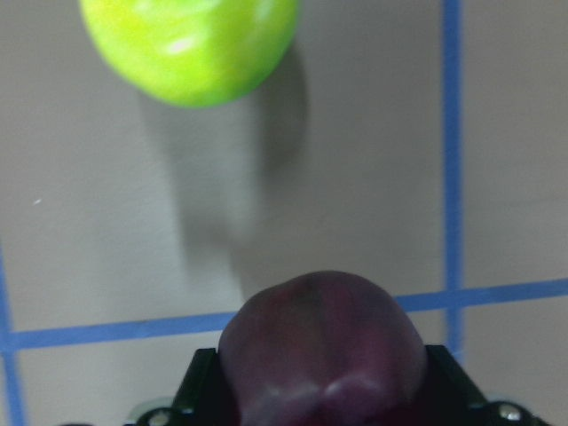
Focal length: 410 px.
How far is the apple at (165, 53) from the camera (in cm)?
17.5
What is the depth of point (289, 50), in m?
0.21
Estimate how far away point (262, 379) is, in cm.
12.2
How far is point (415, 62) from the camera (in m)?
0.22
